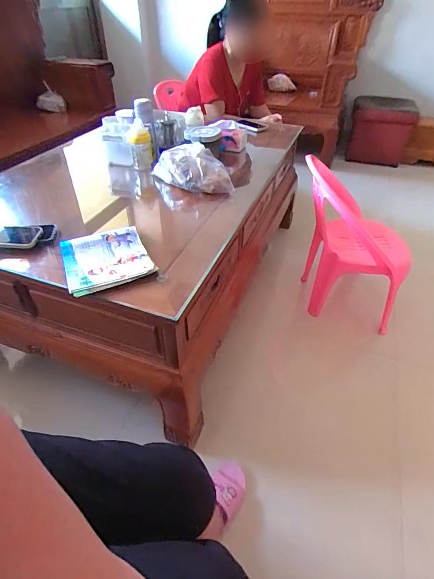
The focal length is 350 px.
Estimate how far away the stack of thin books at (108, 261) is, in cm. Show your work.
Edges: (66, 284), (154, 263)
Physical size ≈ 21.0 cm
Size in the image = sqrt((154 - 66)^2 + (284 - 263)^2) = 90 px
Distance from the camera = focal length * physical size / size in the image = 350 * 21.0 / 90 = 81.7 cm
